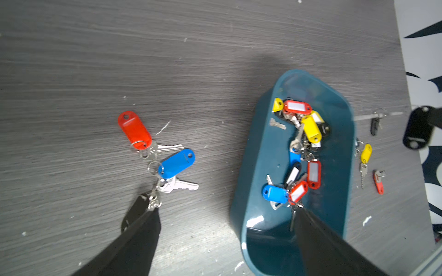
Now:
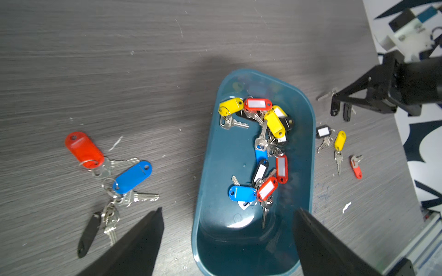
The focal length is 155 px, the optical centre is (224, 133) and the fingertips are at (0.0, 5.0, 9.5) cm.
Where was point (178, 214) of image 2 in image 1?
[215, 207]
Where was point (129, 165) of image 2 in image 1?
[174, 151]
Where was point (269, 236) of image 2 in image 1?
[296, 240]
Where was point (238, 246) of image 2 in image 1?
[269, 246]
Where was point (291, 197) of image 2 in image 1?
[319, 203]
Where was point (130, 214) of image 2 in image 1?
[171, 200]
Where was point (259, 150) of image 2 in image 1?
[293, 152]
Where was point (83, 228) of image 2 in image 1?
[127, 208]
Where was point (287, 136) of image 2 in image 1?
[321, 143]
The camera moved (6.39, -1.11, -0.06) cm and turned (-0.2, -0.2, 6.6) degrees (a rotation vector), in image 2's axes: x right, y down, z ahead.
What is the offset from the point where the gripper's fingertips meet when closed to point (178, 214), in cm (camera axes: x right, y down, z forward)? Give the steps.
Match in image 1: (215, 207)
Lens distortion: small
With the camera's turn undone = (215, 207) rotated by (0.2, 0.2, -6.6) degrees = (224, 207)
Parallax in x = 224 - 178 = 46 px
Pixels from centre = 224 - 224 = 0 px
Depth = (focal length · move right - pixels from centre · move ahead) / parallax = (155 · 6.39 - 0 · (-0.06)) / 46 = (990.45 - 0) / 46 = 990.45 / 46 = 21.5 cm
Right of the camera ≈ -6.3 cm
Down from the camera ≈ 10.7 cm
From the fingertips = (right, down, depth) - fingertips = (-6.3, 10.7, 21.5) - (0.0, 5.0, 9.5) = (-6.3, 5.7, 12.0) cm
Between the fingers? no
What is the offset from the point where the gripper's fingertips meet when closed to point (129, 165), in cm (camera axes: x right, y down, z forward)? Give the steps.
Match in image 1: (174, 151)
Lens distortion: small
With the camera's turn undone = (174, 151) rotated by (0.2, 0.2, -6.6) degrees = (177, 156)
Parallax in x = 177 - 129 = 48 px
Pixels from centre = 177 - 224 = -47 px
Depth = (focal length · move right - pixels from centre · move ahead) / parallax = (155 · 6.39 - (-47) · (-0.06)) / 48 = (990.45 - 2.82) / 48 = 987.63 / 48 = 20.6 cm
Right of the camera ≈ -12.7 cm
Down from the camera ≈ 4.0 cm
From the fingertips = (right, down, depth) - fingertips = (-12.7, 4.0, 20.6) - (0.0, 5.0, 9.5) = (-12.7, -1.0, 11.1) cm
Between the fingers? no
